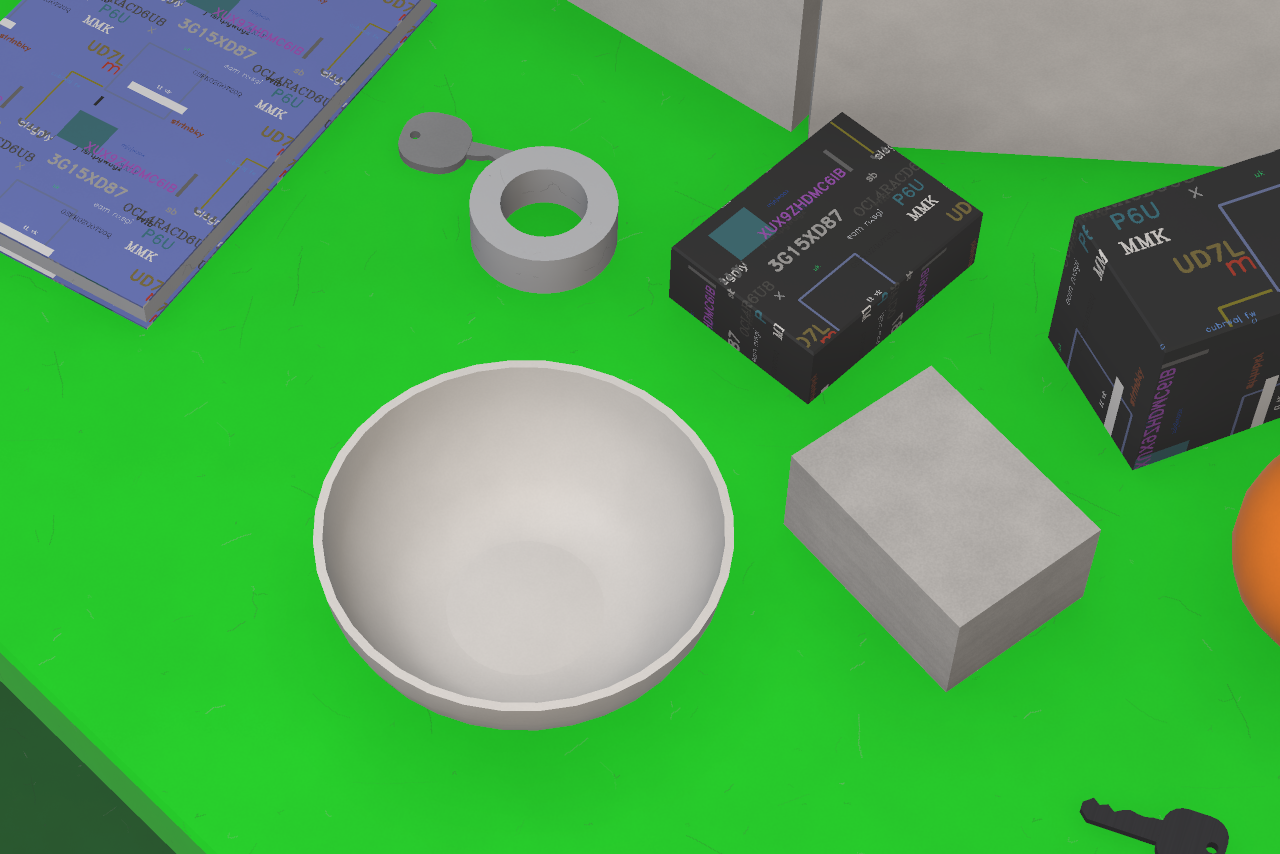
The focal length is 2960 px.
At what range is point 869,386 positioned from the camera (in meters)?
1.059

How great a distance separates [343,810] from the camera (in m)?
0.956

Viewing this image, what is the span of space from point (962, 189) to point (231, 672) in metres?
0.335

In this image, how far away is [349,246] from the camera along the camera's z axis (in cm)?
109.1

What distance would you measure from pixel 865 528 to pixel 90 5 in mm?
383

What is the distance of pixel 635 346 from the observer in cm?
106.7

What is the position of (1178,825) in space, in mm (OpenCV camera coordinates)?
(174, 128, 955)

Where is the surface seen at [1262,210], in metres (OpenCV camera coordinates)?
(0.214, -0.075, 1.020)

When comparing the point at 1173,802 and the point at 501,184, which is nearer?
the point at 1173,802

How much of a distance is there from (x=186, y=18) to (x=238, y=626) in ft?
0.879

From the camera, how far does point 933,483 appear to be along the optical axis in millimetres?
986

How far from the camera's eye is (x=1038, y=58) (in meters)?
1.077

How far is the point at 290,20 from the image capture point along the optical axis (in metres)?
1.138

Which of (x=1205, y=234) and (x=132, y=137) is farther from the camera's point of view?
(x=132, y=137)

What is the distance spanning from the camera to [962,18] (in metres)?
1.063

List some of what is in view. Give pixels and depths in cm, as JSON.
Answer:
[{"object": "key", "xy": [1164, 832], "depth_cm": 95.4}]

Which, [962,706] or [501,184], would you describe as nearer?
[962,706]

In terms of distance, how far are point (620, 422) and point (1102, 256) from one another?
0.173 metres
